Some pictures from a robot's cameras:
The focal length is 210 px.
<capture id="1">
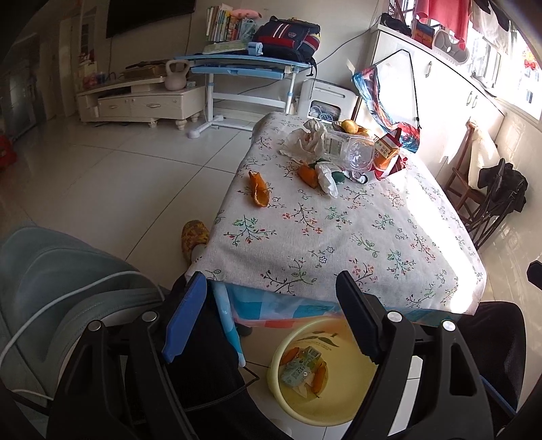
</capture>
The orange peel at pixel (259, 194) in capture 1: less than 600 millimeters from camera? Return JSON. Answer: {"answer": true}
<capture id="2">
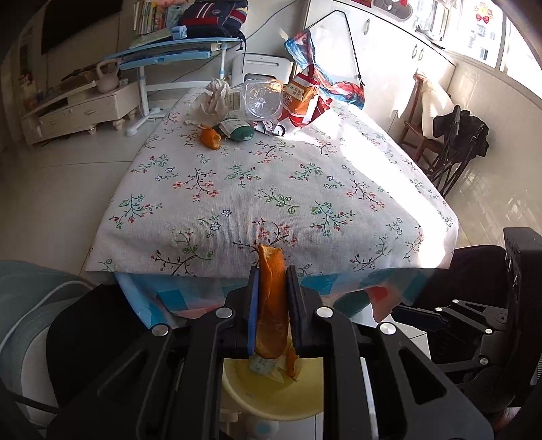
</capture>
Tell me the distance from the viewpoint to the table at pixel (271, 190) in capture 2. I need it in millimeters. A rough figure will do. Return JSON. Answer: {"answer_mm": 224}
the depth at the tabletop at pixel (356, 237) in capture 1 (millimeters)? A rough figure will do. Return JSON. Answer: {"answer_mm": 256}
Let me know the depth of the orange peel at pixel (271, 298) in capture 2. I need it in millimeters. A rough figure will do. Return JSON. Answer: {"answer_mm": 104}
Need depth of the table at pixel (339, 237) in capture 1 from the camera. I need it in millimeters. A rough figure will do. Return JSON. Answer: {"answer_mm": 253}
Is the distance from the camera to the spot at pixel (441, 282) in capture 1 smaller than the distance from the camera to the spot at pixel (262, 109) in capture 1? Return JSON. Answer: {"answer": true}
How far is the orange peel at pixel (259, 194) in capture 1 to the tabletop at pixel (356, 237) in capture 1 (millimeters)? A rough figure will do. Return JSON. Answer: {"answer_mm": 138}
